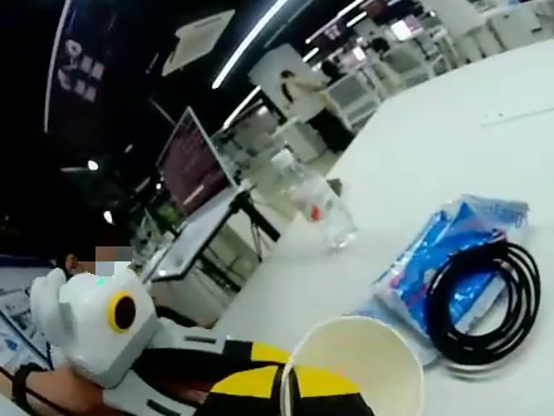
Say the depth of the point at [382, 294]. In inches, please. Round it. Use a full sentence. From where the picture was taken, the point at [382, 294] is about 10 inches away.
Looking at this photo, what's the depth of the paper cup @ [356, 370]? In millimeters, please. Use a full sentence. From the viewpoint of this photo, the paper cup @ [356, 370] is 104 millimeters away.
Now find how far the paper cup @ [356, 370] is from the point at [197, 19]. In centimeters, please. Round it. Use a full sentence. A straight line from the point at [197, 19] to the paper cup @ [356, 370] would be 322 centimeters long.
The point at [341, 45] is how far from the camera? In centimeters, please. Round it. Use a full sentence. The distance between the lens and the point at [341, 45] is 300 centimeters.
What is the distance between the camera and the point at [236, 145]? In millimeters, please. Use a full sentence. Seen from the camera, the point at [236, 145] lies at a depth of 5115 millimeters.
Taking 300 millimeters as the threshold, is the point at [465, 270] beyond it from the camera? no
